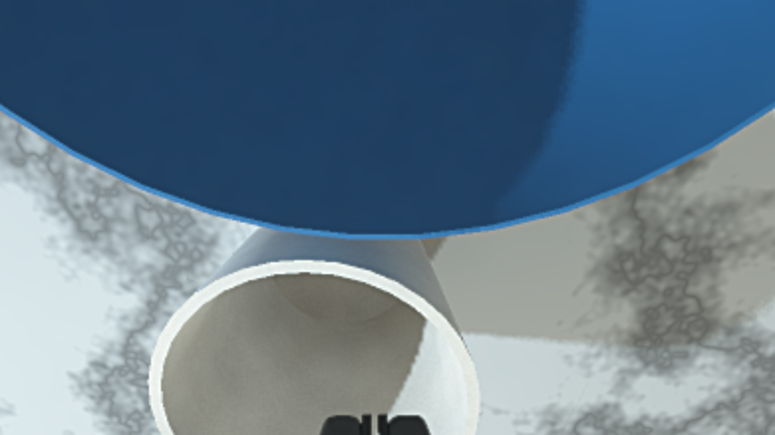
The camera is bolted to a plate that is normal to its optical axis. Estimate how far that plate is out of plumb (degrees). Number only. 66
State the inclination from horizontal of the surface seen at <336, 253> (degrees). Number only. 82
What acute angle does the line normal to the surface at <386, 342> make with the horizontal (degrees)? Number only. 9
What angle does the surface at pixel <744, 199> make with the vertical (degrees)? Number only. 90
